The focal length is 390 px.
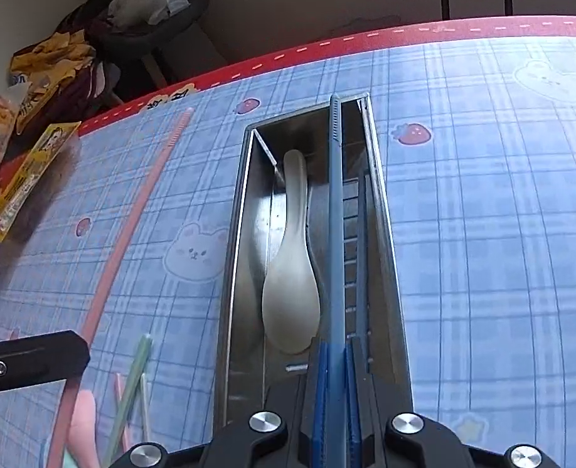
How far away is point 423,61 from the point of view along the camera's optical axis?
1.059 feet

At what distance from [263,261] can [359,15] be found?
1.041 metres

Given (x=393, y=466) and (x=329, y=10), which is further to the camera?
(x=329, y=10)

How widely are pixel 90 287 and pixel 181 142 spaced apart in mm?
176

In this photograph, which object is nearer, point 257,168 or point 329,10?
point 257,168

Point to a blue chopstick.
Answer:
(334, 238)

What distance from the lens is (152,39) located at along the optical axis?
875 mm

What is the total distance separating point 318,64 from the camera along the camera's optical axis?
381 mm

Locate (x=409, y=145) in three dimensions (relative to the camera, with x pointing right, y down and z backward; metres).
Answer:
(0.089, -0.066, -0.272)

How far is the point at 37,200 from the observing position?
447mm

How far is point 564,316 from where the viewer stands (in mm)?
165

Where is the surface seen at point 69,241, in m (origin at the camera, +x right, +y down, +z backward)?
(-0.252, 0.007, -0.393)

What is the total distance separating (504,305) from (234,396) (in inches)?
6.06

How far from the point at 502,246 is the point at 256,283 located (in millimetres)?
152

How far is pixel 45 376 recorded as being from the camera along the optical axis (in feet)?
0.395

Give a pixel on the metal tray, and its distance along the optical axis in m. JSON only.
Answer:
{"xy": [236, 233], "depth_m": 0.234}

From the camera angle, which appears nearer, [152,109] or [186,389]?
[186,389]

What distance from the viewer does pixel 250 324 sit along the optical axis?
0.221m

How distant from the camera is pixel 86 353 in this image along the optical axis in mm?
137
